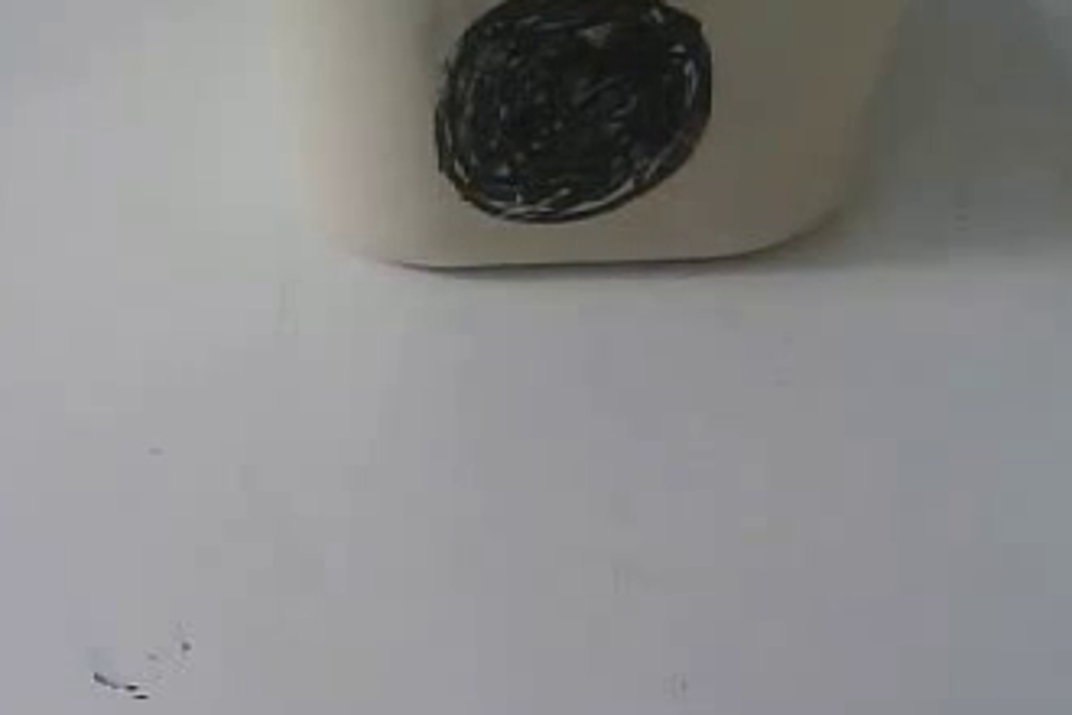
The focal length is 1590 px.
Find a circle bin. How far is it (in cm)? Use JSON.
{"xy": [586, 99], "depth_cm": 36.2}
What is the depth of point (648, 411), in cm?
36.3
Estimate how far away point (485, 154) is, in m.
0.374
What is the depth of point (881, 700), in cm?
29.2
